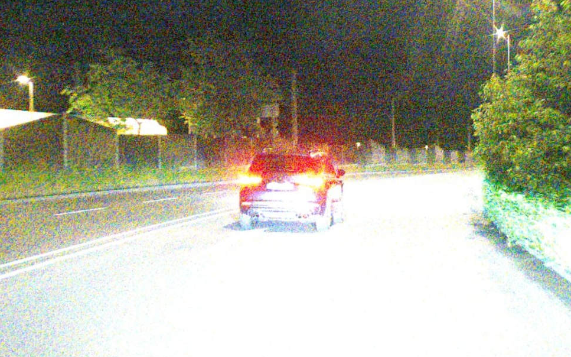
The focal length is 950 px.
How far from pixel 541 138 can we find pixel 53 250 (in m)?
7.98

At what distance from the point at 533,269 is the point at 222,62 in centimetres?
3934

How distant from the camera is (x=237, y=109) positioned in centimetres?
5112

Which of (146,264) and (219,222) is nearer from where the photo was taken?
(146,264)

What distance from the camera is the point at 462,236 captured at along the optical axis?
18803mm

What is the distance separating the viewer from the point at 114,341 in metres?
7.87

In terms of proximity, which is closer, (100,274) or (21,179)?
(100,274)

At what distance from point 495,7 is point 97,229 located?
2909 centimetres

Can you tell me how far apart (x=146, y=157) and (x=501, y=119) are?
27.6 meters

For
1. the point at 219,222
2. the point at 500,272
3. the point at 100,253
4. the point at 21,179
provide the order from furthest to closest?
the point at 21,179, the point at 219,222, the point at 100,253, the point at 500,272

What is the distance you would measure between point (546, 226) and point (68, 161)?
26.2 meters

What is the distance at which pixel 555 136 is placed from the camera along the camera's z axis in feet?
48.3

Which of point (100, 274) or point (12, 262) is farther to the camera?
point (12, 262)

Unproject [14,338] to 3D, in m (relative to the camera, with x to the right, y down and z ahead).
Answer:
(-2.20, 1.25, 8.05)

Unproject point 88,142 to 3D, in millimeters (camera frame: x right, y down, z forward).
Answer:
(-7838, -1399, 38941)

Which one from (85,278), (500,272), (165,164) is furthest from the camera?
(165,164)

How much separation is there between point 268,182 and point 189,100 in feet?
107

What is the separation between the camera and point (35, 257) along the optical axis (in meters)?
14.0

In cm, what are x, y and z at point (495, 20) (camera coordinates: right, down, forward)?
(965, -695, 4317)

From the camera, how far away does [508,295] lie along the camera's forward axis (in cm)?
1065

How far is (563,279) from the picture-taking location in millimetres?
11873

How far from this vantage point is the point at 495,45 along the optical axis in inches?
1701

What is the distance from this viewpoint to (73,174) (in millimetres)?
34499
